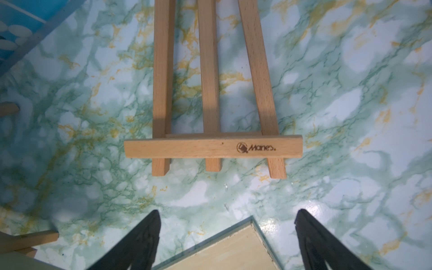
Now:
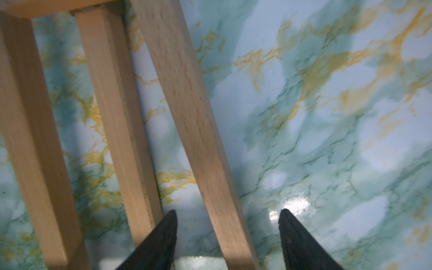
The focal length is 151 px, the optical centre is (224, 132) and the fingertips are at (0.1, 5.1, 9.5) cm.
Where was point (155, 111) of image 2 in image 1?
[224, 35]
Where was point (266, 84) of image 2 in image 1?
[289, 19]
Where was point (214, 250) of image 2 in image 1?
[248, 127]
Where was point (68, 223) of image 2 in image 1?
[169, 94]
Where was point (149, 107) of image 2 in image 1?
[220, 33]
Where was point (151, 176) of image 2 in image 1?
[216, 74]
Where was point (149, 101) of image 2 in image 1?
[221, 30]
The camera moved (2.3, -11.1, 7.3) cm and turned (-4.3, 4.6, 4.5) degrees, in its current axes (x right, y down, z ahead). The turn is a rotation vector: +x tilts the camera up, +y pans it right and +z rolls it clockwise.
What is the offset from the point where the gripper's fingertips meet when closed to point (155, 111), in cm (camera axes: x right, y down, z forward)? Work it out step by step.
In image 1: (224, 35)
Lens distortion: small, but non-square pixels can throw off triangulation
Estimated depth ≈ 10.6 cm
Right of the camera = (x - centre x) * depth / focal length = (155 - 224) * 10.6 / 151 = -4.8 cm
Down from the camera = (y - centre y) * depth / focal length = (111 - 132) * 10.6 / 151 = -1.5 cm
Offset = (right, down, depth) - fingertips = (-4.8, -1.5, 10.6) - (0.1, 5.1, 9.5) = (-4.9, -6.6, 1.1) cm
Between the fingers? no
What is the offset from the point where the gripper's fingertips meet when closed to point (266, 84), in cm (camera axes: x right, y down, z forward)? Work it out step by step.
In image 1: (289, 19)
Lens distortion: small, but non-square pixels can throw off triangulation
Estimated depth ≈ 9.7 cm
Right of the camera ≈ 2.7 cm
Down from the camera ≈ -2.9 cm
Offset = (right, down, depth) - fingertips = (2.7, -2.9, 9.7) - (0.1, 5.1, 9.5) = (2.6, -8.0, 0.2) cm
Between the fingers? no
